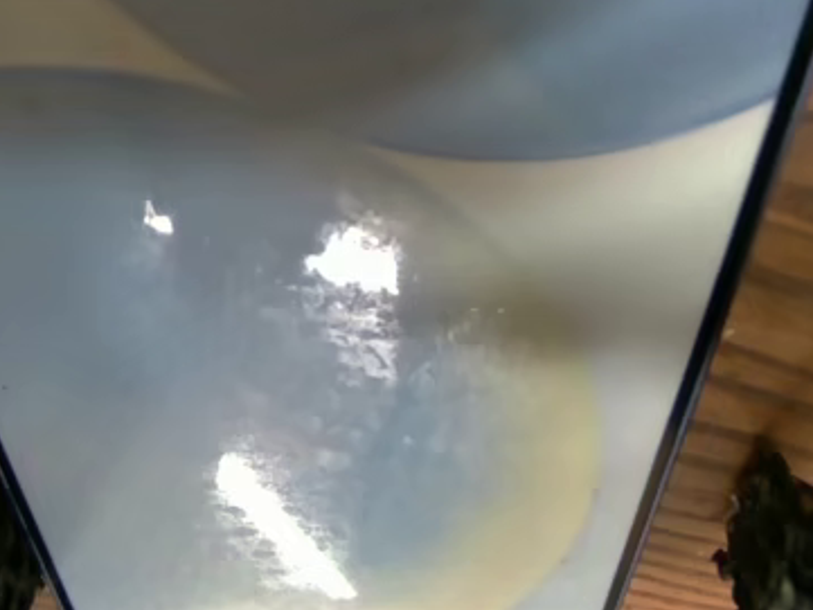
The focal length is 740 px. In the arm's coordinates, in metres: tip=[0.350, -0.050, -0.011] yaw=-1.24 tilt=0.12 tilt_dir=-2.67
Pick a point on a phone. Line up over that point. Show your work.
Phone: pixel (316, 113)
Where the gripper would land: (393, 505)
Error right in the picture ≈ -0.007 m
Error up in the picture ≈ 0.055 m
Picture right, in the arm's axes = (cos(yaw), sin(yaw)) = (cos(-1.24), sin(-1.24)) = (0.325, -0.946)
Picture up, in the arm's axes = (-sin(yaw), cos(yaw)) = (0.946, 0.325)
Move = error right × picture right + error up × picture up = -0.007 × (0.325, -0.946) + 0.055 × (0.946, 0.325) = (0.050, 0.024) m
Target = tip + move = (0.350, -0.050) + (0.050, 0.024) = (0.400, -0.026) m
Length of the move = √(0.050² + 0.024²) = 0.055 m
Lined up before the move (within 0.02 m)? 0.055 ≥ 0.02, so no
